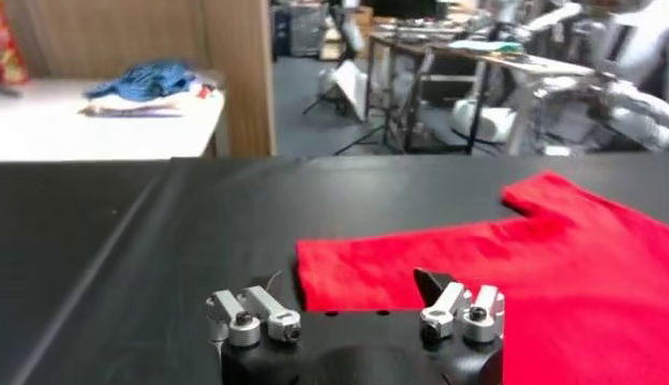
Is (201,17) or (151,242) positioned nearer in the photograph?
(151,242)

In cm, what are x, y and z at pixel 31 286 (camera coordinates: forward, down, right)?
(33.3, 9.0, -28.8)

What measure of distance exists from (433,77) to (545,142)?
1.419 metres

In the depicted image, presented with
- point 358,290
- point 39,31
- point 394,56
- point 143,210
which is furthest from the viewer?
point 394,56

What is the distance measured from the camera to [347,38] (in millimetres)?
3512

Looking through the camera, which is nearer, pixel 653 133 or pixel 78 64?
pixel 78 64

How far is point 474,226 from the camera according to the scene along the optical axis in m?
0.436

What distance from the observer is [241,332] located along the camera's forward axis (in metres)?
0.148

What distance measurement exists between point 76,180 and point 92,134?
0.210 meters

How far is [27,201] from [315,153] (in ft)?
7.116

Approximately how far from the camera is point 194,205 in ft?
1.537

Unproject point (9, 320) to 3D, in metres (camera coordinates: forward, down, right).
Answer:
(0.299, 0.109, -0.277)

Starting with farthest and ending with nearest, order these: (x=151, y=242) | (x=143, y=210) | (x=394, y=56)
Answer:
1. (x=394, y=56)
2. (x=143, y=210)
3. (x=151, y=242)

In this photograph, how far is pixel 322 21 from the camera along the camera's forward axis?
5.483 metres

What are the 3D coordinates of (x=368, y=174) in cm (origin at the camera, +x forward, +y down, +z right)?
(56.6, -2.9, 5.4)

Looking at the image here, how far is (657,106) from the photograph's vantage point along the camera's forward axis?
1.465 m

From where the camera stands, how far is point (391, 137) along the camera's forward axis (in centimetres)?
256.2

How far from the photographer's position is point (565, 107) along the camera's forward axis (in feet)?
11.212

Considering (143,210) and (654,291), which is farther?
(143,210)

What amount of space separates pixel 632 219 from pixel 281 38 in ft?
20.925

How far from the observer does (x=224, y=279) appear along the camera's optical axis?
1.157ft

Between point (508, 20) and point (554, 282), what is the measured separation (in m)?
2.772

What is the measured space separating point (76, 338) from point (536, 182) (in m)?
0.608
